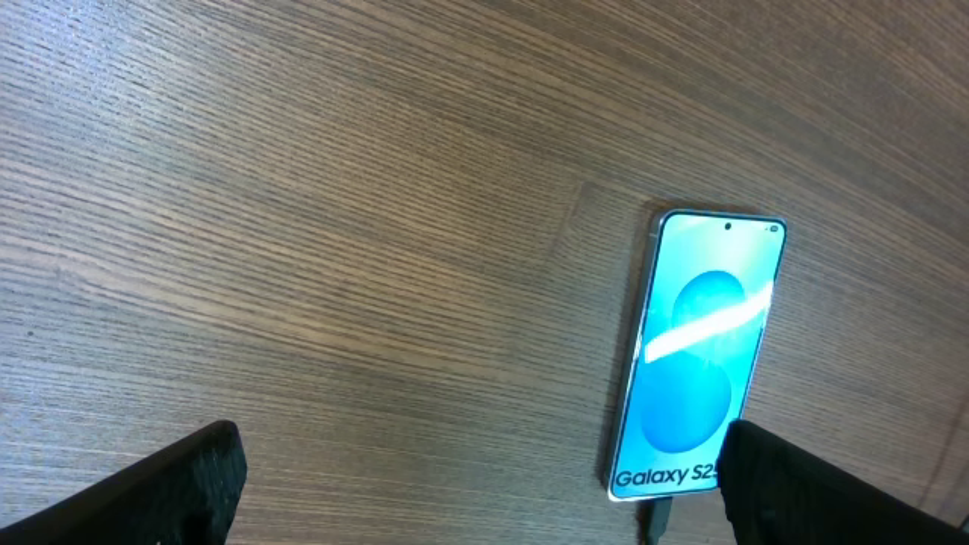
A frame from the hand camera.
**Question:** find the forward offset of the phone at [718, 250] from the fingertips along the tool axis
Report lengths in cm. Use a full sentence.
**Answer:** In the pointing direction, the distance still to close between the jaws and the phone at [718, 250] is 13.4 cm.

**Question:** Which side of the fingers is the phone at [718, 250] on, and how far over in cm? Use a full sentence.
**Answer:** The horizontal offset in the image from the tool tip to the phone at [718, 250] is 10.6 cm right.

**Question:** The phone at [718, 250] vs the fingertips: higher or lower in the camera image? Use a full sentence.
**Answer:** In the camera image, the phone at [718, 250] appears higher than the fingertips.

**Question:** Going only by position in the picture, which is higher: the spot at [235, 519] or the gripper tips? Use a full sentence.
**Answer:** In the picture, the gripper tips appear higher than the spot at [235, 519].

